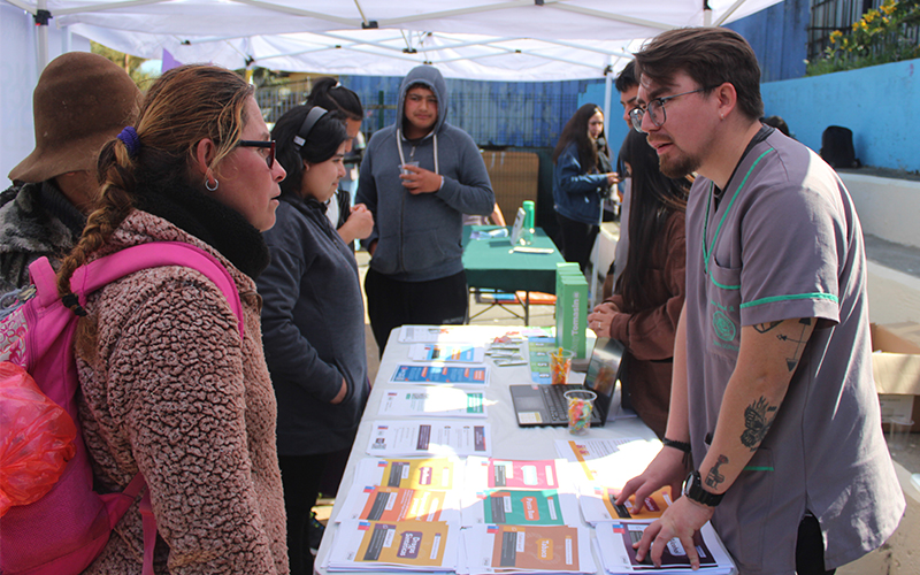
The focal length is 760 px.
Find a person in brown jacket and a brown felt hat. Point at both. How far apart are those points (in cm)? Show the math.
Person in brown jacket: pixel (648, 284), depth ~ 177.5 cm
Brown felt hat: pixel (76, 114), depth ~ 155.0 cm
Gap across the image ~ 127.0 cm
Depth gap = 177.5 - 155.0 = 22.5 cm
Straight-line distance = sqrt(gap across the image**2 + depth gap**2) = sqrt(127.0**2 + 22.5**2) = 129.0 cm
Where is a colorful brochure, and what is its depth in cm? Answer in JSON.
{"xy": [429, 438], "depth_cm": 166.9}
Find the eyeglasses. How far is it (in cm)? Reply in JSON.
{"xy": [656, 109], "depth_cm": 129.6}
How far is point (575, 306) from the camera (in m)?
2.017
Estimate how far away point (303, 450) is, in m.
1.866
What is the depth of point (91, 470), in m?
1.020
